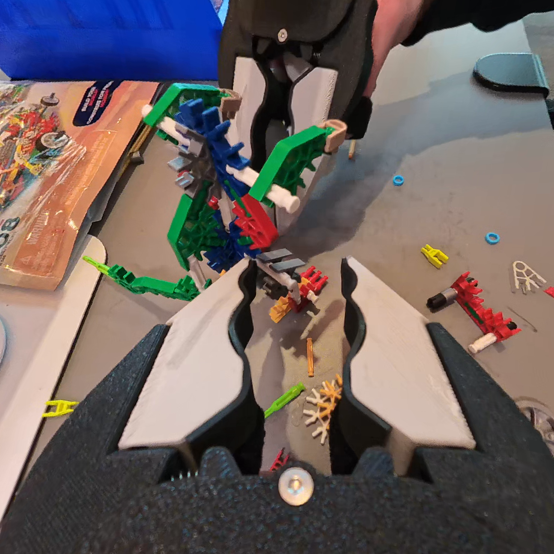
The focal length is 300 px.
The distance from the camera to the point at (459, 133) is 11 inches.
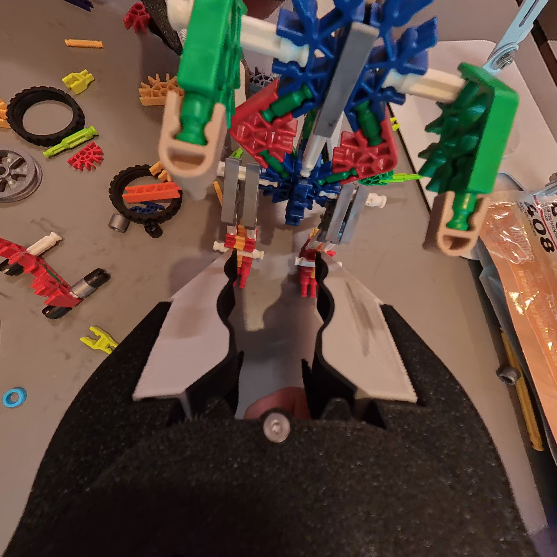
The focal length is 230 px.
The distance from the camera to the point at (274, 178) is 4 inches.
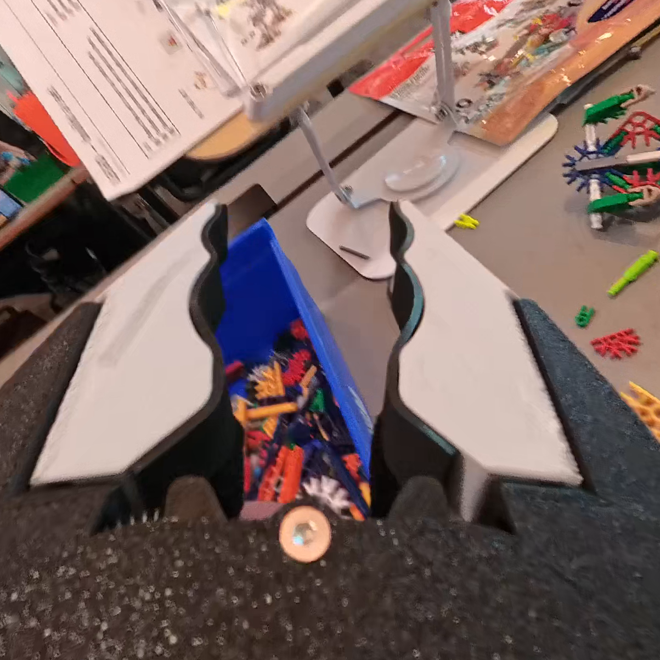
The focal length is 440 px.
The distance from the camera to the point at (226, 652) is 2 inches.
